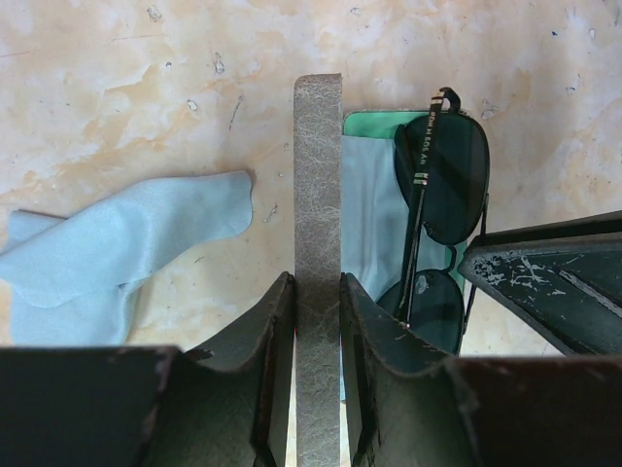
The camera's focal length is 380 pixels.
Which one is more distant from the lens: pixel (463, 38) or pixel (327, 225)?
Pixel (463, 38).
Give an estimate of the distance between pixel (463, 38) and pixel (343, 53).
Approximately 71 millimetres.
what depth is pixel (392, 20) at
Approximately 207 millimetres.
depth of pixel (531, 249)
Approximately 140 millimetres.
